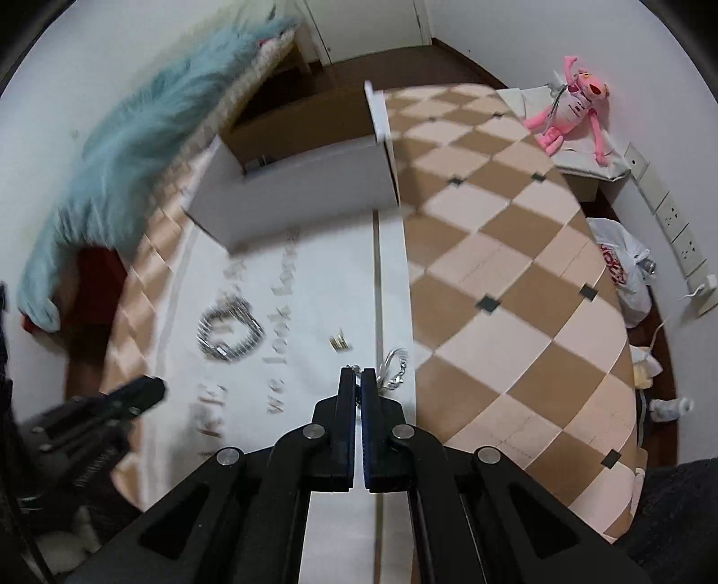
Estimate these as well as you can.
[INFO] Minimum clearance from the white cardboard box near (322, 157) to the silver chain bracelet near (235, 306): 0.052 meters
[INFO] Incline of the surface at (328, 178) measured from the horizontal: 89 degrees
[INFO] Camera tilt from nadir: 30 degrees
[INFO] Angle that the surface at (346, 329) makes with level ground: 0 degrees
